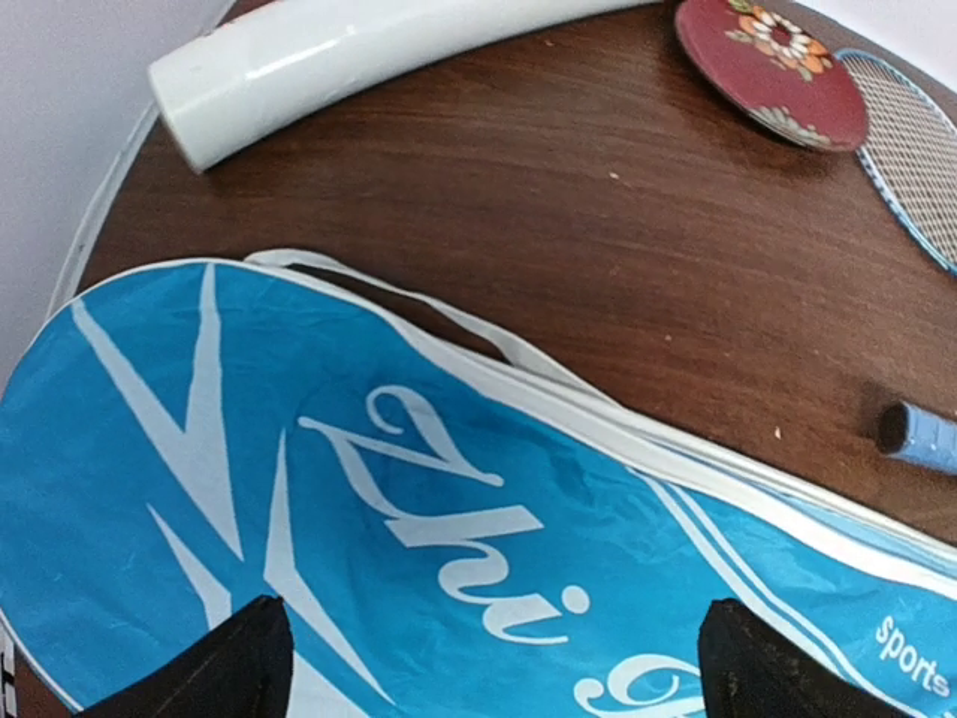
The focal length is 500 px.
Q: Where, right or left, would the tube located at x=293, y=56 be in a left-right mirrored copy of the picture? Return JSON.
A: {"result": "right"}
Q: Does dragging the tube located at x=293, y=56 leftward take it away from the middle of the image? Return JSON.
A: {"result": "yes"}
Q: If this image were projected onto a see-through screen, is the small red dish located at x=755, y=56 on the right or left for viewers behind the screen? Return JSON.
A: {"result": "left"}
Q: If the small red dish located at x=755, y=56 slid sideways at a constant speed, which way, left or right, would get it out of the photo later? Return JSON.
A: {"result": "left"}
